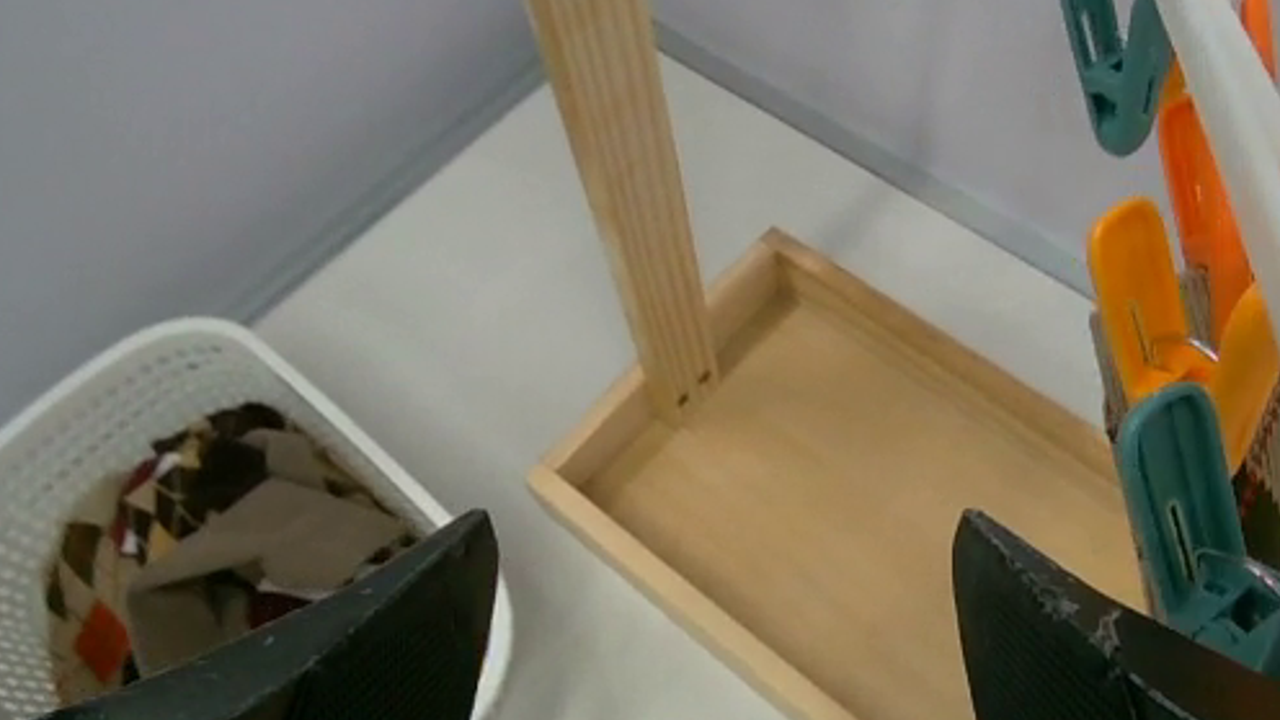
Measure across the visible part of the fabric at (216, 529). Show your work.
True size: about 20.0 cm
Opposite edges: (46, 611), (341, 469)
Size in pixels = sqrt((341 - 46)^2 + (611 - 469)^2) = 327 px
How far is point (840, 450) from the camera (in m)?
0.648
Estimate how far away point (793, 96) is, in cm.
81.2
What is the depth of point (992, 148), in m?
0.705
